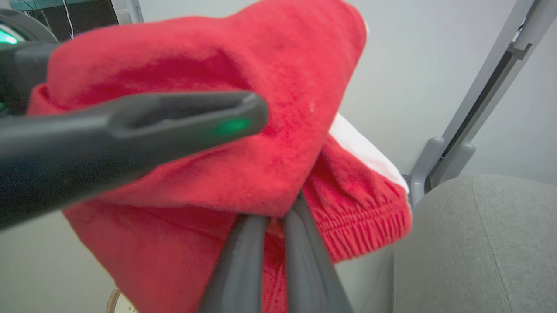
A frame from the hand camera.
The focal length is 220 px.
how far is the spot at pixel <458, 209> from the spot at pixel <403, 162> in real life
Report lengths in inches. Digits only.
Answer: 15.2
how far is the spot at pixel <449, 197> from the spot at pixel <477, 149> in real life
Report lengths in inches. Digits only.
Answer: 14.3
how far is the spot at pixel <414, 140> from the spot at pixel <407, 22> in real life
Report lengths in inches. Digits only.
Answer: 12.6
